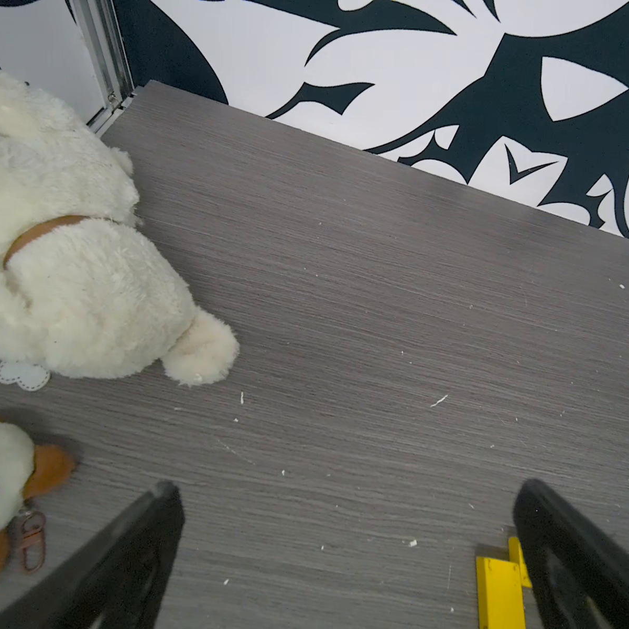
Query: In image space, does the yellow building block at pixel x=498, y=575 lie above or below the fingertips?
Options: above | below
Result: below
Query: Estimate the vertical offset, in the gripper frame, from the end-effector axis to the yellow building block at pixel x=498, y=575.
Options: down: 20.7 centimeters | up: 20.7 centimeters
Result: down: 20.7 centimeters
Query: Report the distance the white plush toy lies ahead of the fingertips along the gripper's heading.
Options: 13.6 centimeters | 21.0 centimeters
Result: 13.6 centimeters
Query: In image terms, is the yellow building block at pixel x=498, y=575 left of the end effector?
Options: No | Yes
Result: No
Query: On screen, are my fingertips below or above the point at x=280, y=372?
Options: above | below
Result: below
